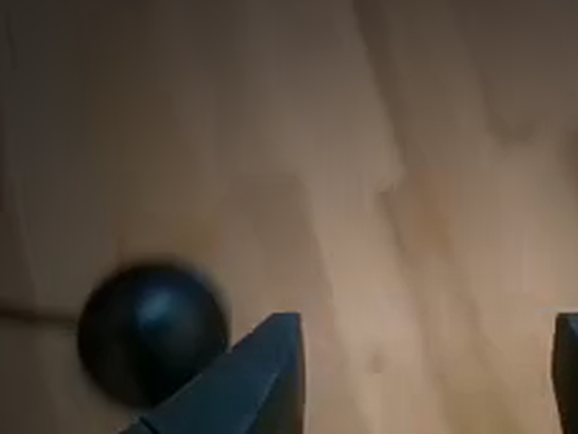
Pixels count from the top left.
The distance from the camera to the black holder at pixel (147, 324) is 35 centimeters.
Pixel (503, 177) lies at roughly 36 centimeters from the camera.
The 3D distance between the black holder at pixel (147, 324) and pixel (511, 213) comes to 16 centimeters.
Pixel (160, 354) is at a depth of 35 centimeters.
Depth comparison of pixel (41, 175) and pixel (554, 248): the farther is pixel (41, 175).
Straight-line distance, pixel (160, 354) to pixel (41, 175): 11 centimeters.
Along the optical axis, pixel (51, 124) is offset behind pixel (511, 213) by 5 centimeters.
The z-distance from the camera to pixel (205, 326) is 36 centimeters.
